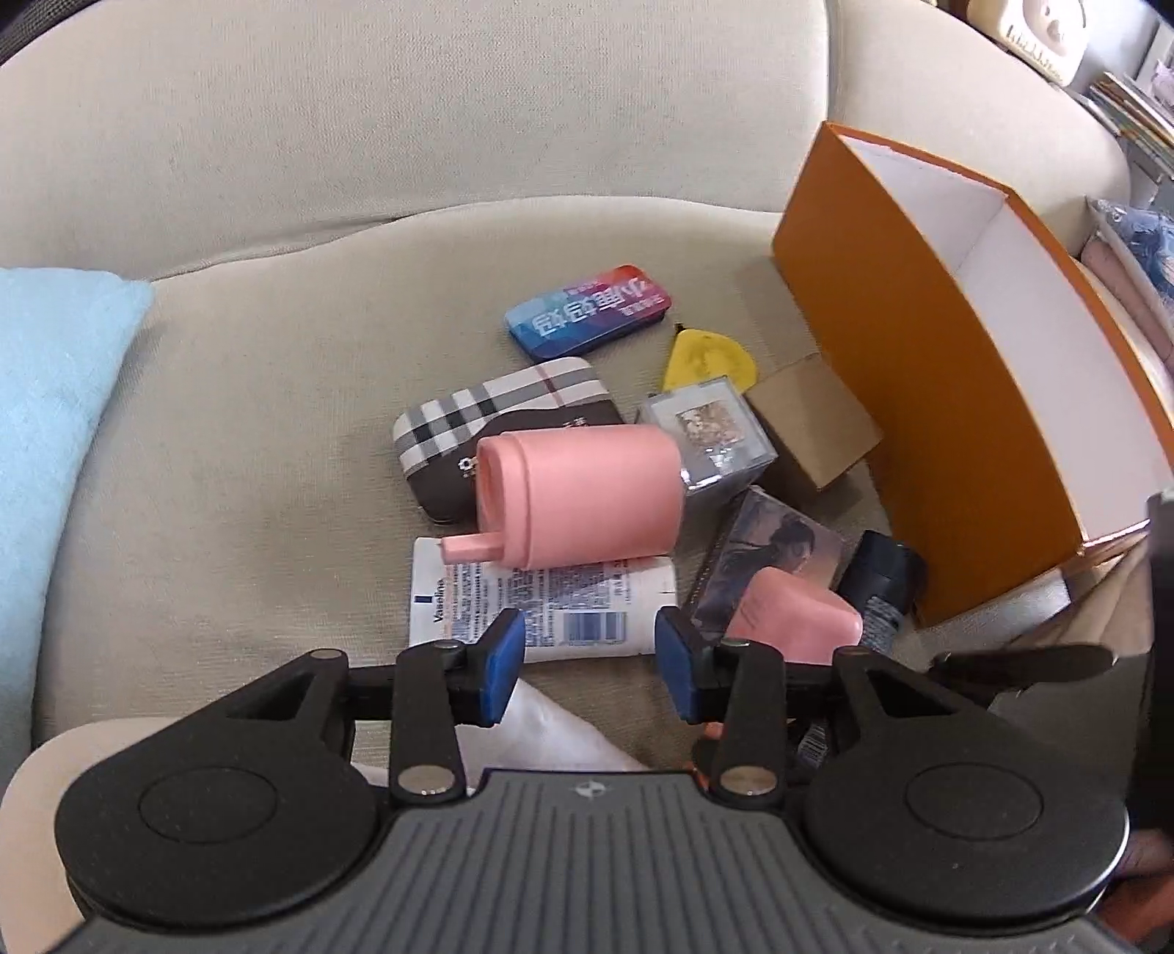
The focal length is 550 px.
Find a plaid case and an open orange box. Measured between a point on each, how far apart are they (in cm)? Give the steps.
Plaid case: at (483, 410), depth ≈ 23.9 cm
Open orange box: at (932, 382), depth ≈ 21.8 cm
Difference in the image plane ≈ 21.0 cm
Depth difference = 23.9 − 21.8 = 2.1 cm
Total distance = √(difference in the image plane² + depth difference²) = √(21.0² + 2.1²) = 21.1 cm
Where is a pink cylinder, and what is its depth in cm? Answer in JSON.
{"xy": [579, 500], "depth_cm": 19.0}
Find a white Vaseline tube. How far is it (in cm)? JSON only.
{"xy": [543, 605], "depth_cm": 21.4}
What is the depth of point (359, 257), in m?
0.315
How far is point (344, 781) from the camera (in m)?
0.056
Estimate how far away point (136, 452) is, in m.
0.231
